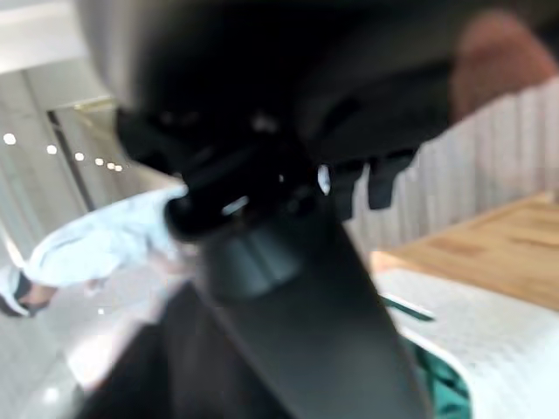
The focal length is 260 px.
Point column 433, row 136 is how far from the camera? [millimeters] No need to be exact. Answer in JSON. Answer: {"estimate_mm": 70}
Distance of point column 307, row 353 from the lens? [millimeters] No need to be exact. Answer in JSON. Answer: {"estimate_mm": 67}
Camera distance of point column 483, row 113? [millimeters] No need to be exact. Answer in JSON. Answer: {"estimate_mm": 672}
